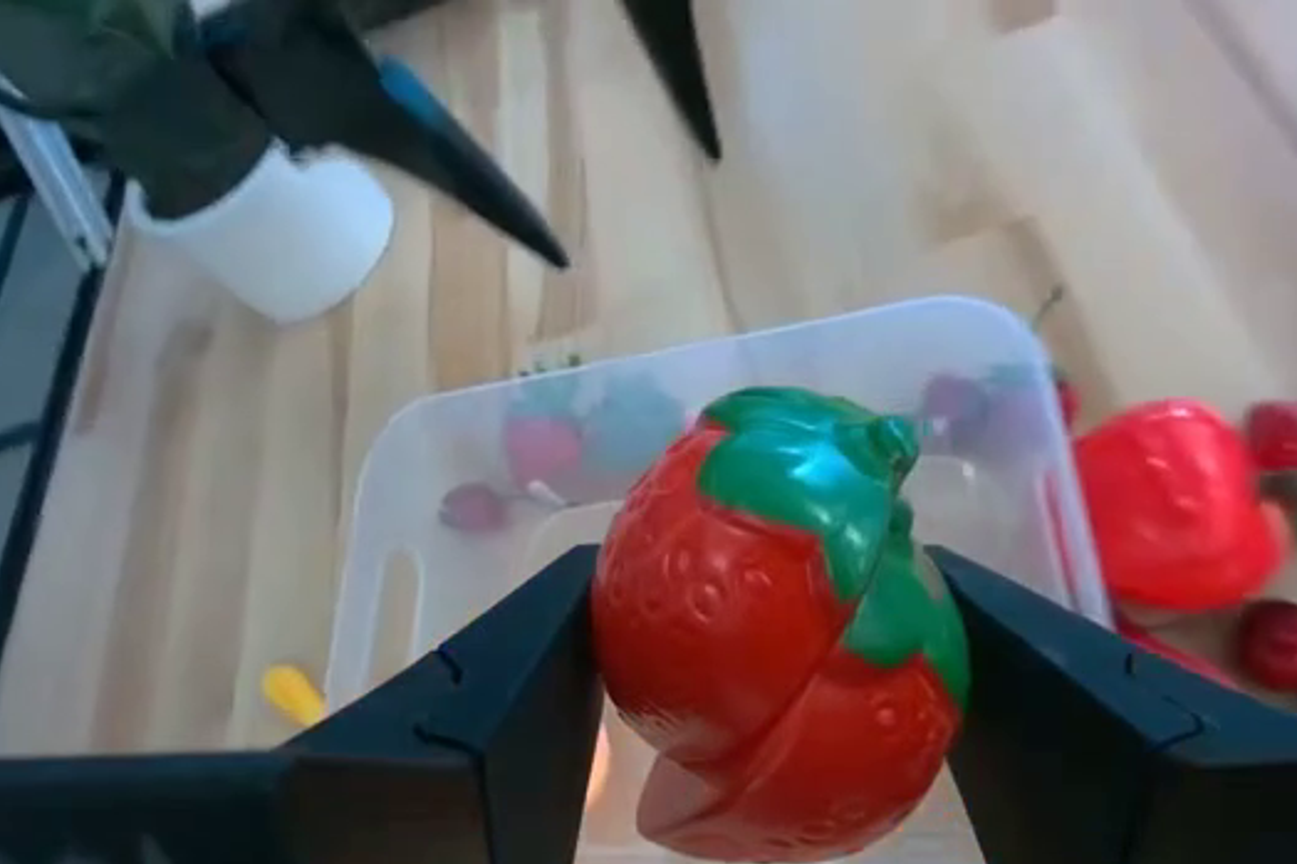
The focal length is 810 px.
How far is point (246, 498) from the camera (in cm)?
37.0
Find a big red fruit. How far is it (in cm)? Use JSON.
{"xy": [780, 632], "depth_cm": 7.7}
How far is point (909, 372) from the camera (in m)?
0.235
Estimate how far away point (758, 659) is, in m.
0.077
